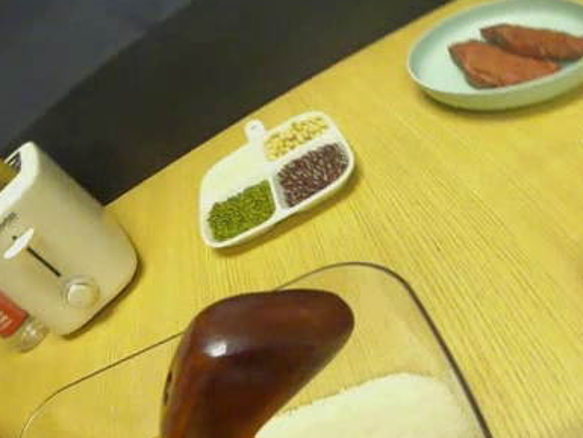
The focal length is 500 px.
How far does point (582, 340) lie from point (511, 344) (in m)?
0.040

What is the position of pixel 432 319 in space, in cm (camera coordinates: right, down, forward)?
(8.3, 6.4, 27.0)

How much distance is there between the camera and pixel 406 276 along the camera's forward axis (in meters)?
0.305

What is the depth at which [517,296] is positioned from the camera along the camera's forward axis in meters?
0.251

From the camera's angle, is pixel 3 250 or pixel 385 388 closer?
pixel 385 388

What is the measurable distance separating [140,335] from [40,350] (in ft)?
0.522

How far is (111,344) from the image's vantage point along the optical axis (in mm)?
403

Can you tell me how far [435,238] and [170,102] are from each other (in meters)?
0.412

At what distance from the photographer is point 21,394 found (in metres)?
0.408

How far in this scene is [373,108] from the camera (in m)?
0.484

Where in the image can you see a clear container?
[423, 337]

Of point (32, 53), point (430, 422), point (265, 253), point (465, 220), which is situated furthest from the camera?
point (32, 53)

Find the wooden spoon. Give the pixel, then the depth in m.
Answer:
(252,370), 0.078 m

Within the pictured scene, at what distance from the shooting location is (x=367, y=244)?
347mm

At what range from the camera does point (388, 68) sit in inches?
20.83

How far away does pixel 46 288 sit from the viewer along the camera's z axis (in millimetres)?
403

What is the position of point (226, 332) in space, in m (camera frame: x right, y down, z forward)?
(-0.010, 0.021, 0.077)

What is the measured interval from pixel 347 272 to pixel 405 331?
7.5cm

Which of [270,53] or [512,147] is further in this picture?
[270,53]

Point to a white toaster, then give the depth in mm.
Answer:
(46,241), 390 mm
